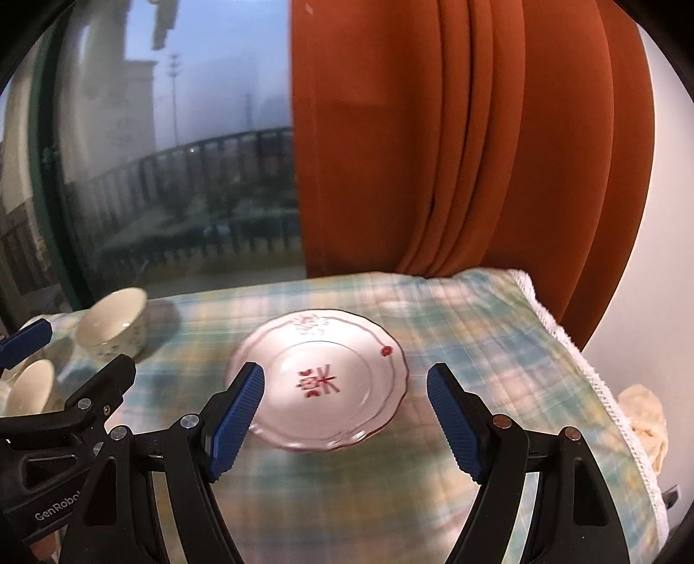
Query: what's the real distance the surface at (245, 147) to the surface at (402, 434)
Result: Around 57.4 cm
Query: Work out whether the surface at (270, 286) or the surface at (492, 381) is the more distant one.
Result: The surface at (270, 286)
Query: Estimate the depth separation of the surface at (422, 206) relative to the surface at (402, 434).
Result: Around 10.0 cm
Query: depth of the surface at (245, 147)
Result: Around 47.4 cm
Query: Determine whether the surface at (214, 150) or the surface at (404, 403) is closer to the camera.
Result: The surface at (404, 403)
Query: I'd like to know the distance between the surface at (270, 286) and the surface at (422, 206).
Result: Around 24.2 cm
